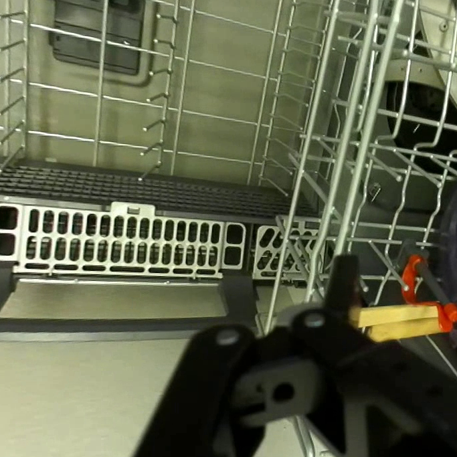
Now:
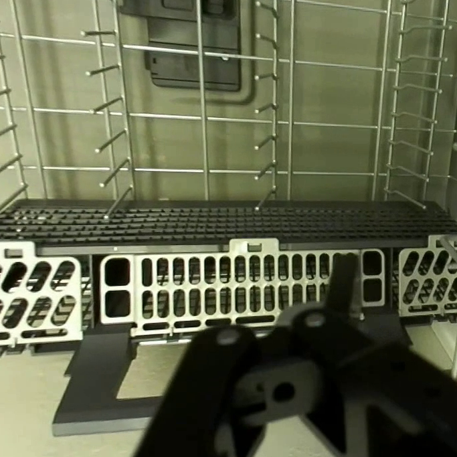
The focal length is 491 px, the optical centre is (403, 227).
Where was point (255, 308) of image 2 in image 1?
[128, 260]
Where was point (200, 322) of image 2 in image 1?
[77, 267]
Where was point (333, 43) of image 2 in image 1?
[225, 50]
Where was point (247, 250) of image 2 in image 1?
[126, 212]
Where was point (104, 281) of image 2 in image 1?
out of view
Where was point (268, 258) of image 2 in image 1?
[144, 221]
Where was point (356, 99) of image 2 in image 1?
[241, 98]
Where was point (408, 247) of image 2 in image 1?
[266, 225]
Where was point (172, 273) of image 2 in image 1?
[57, 224]
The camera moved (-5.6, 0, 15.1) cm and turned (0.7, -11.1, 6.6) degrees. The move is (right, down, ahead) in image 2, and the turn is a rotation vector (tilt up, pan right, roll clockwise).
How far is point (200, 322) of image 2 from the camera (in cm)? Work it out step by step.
Match in image 1: (77, 267)
Lens distortion: small
With the camera's turn undone = (77, 267) rotated by (-0.7, 11.1, -6.6) degrees = (205, 297)
Parallax in y = 297 - 322 = -25 px
Pixels from centre = 297 - 227 = 70 px
Depth = (focal length * move down - pixels from centre * move ahead) / parallax = (491 * 0 - 70 * 15.1) / (-25) = (0 - 1057) / (-25) = -1057 / (-25) = 42.3 cm
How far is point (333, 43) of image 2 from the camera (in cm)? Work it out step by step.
Match in image 1: (225, 50)
Lens distortion: small
With the camera's turn undone = (225, 50) rotated by (-0.7, 11.1, -6.6) degrees = (310, 81)
Parallax in y = 81 - 43 = 38 px
Pixels from centre = 81 - 227 = -146 px
Depth = (focal length * move down - pixels from centre * move ahead) / parallax = (491 * 0 - (-146) * 15.1) / 38 = (0 - (-2204.6)) / 38 = 2204.6 / 38 = 58.0 cm
